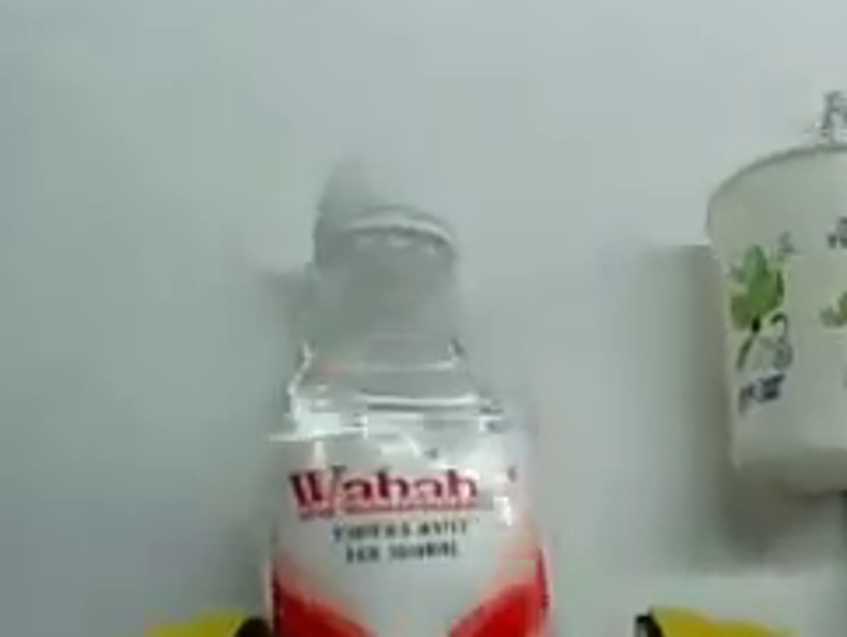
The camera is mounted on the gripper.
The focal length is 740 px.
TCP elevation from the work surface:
0.043 meters
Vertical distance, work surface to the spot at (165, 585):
0.000 meters
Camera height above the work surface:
0.173 meters
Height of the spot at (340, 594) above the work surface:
0.057 meters
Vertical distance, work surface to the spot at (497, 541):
0.060 meters
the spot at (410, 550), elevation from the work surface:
0.060 meters
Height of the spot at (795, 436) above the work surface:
0.040 meters
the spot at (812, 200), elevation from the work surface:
0.059 meters
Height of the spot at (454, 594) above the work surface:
0.060 meters
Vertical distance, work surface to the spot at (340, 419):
0.056 meters
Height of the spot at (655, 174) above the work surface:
0.000 meters
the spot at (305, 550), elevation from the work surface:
0.054 meters
